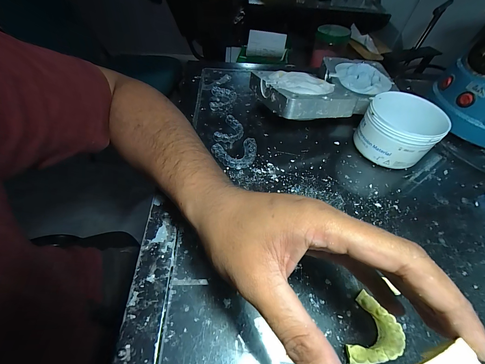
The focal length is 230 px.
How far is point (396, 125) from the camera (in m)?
0.277
